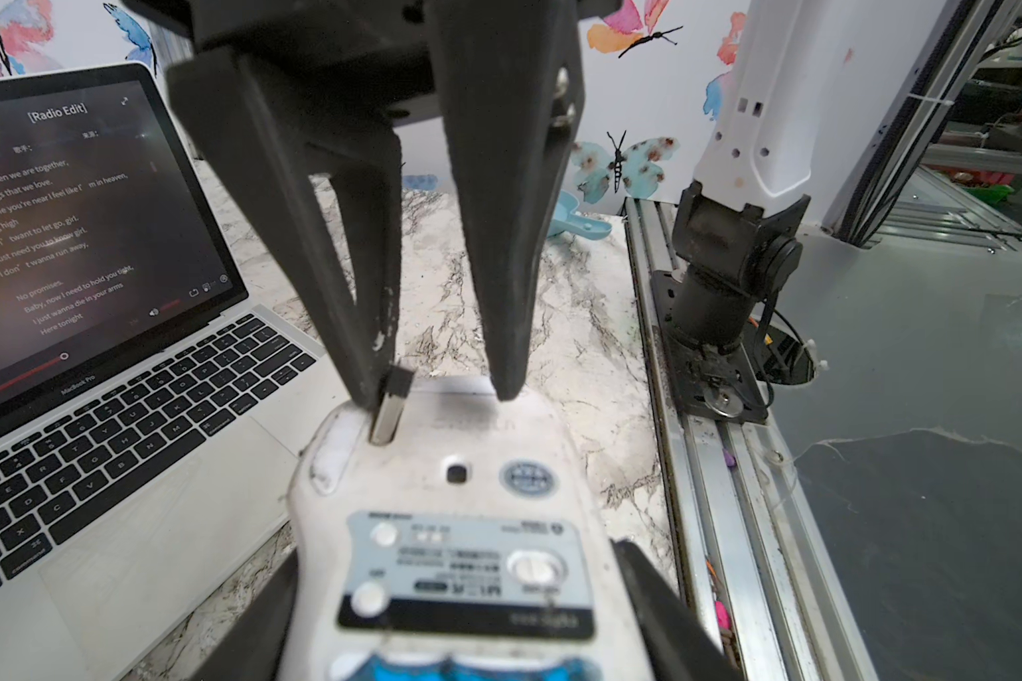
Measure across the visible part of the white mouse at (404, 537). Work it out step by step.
Physical span ≈ 5.5 cm
Opposite edges: (294, 537), (607, 537)
Apparent span = 607 − 294 = 313 px
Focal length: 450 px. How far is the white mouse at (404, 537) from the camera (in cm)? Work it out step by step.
Depth = focal length × physical span / apparent span = 450 × 5.5 / 313 = 7.9 cm
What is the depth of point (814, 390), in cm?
40.3
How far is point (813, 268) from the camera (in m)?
0.563
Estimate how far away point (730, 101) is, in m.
0.319
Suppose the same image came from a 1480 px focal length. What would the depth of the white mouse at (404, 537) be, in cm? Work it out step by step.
Depth = focal length × physical span / apparent span = 1480 × 5.5 / 313 = 26.0 cm
